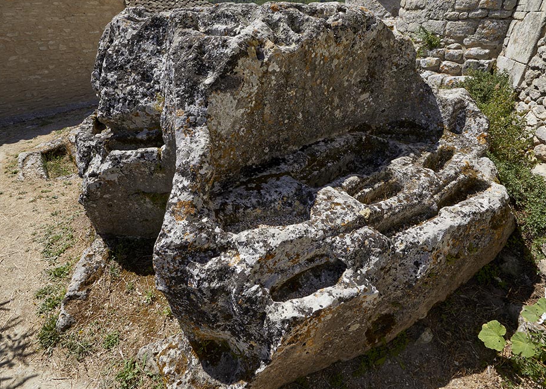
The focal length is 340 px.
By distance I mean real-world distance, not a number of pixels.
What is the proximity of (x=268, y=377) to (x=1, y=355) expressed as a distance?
2.86 m

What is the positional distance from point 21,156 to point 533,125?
8.85 m

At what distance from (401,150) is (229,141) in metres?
1.83

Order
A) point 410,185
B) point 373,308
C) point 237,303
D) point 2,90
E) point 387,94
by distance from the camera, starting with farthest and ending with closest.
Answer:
point 2,90, point 387,94, point 410,185, point 373,308, point 237,303

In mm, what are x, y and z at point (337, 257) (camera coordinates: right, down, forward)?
(461, 451, 2404)

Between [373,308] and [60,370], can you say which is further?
[60,370]

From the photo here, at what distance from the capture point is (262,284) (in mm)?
2226

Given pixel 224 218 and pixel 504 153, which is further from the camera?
pixel 504 153

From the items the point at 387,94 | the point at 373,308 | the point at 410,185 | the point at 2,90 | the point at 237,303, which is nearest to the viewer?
the point at 237,303

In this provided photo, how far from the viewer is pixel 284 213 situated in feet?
8.84

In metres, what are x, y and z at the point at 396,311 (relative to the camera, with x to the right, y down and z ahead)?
(1.04, 0.98, 2.83)

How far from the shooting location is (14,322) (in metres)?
3.67

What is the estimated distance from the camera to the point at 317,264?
2.41 m

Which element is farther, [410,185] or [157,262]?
[410,185]

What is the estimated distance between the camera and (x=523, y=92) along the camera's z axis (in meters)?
4.81

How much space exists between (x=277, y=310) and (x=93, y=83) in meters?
3.61

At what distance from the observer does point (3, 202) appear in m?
5.60

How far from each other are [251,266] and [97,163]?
102 inches

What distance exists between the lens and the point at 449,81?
535cm

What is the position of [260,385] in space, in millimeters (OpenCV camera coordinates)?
(-86, 1369, 2413)

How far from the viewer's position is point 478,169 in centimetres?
340

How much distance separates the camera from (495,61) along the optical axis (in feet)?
18.3

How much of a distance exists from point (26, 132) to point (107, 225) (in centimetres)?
655
